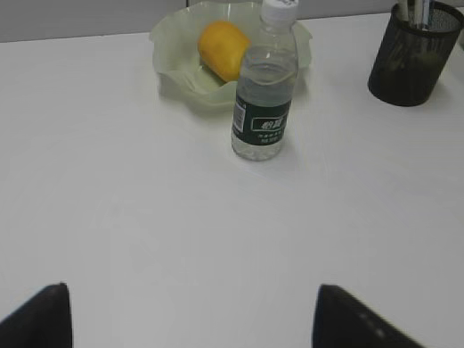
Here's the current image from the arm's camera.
* **the bottle @ (x=268, y=67) height off gripper centerline, wrist view (cm):** up by 4.3
* **the bottle @ (x=268, y=67) sideways correction (cm):** right by 7.7
* **the bottle @ (x=268, y=67) depth along approach from the gripper tips (cm):** 32.6
